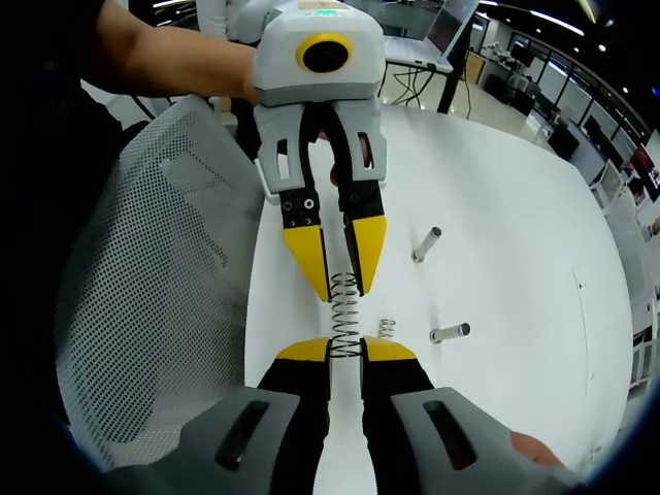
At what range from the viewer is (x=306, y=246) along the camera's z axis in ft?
0.400

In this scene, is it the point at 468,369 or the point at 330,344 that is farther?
the point at 468,369

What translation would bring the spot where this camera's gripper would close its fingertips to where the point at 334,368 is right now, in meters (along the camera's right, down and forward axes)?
(-0.007, 0.059, 0.061)

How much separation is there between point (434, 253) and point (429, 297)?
2.33 inches

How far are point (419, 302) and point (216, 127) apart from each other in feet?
1.031

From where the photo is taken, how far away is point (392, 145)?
0.359 meters

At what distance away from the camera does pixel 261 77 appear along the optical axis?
0.086 meters

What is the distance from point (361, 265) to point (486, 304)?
0.204m

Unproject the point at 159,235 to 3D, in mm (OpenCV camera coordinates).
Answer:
(-170, -8, 157)

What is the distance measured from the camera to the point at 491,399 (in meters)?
0.157

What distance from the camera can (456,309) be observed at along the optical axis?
216 mm

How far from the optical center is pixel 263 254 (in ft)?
0.811

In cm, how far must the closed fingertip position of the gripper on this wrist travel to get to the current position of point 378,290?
11.1

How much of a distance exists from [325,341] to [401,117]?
0.489m

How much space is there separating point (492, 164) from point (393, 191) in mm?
280

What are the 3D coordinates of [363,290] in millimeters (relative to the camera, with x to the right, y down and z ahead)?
(16, 28, 129)

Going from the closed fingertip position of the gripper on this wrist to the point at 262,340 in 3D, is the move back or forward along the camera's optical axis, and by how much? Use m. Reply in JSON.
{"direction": "forward", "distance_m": 0.072}

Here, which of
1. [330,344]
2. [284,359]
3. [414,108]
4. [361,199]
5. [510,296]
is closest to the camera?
[284,359]

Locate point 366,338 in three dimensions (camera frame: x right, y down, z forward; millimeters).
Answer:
(16, 52, 111)

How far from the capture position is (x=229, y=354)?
21.9 centimetres

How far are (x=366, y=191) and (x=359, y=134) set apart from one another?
0.125 ft

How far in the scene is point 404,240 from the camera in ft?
0.854

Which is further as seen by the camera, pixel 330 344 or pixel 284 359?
pixel 330 344

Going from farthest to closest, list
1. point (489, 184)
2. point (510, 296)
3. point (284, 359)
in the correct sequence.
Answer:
point (489, 184) → point (510, 296) → point (284, 359)

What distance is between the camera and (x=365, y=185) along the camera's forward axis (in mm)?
126

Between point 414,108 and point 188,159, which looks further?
point 414,108

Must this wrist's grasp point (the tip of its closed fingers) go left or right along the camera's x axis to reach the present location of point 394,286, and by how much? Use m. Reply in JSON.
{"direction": "right", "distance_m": 0.058}
